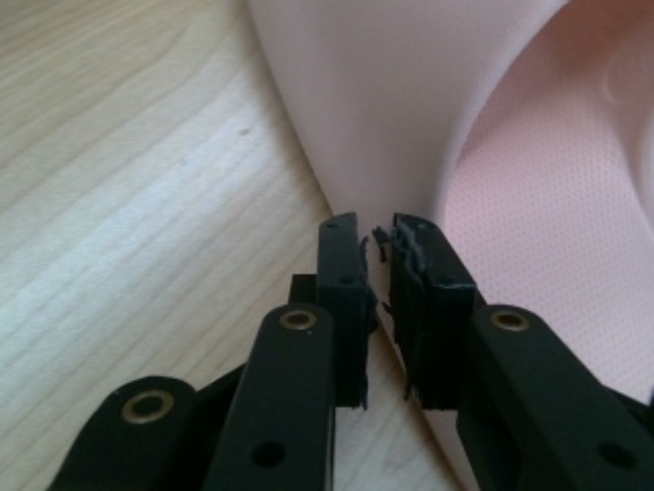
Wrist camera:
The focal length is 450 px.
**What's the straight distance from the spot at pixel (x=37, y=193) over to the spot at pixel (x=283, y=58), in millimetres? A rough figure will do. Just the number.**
70

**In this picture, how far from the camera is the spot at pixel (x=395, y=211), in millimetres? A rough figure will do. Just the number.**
100

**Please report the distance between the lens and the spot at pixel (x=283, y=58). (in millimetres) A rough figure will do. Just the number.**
109

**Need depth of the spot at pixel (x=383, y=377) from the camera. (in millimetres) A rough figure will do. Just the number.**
127

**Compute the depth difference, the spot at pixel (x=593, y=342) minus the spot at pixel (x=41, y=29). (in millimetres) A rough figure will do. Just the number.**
21

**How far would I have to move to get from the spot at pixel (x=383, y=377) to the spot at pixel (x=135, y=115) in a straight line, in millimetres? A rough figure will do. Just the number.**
101

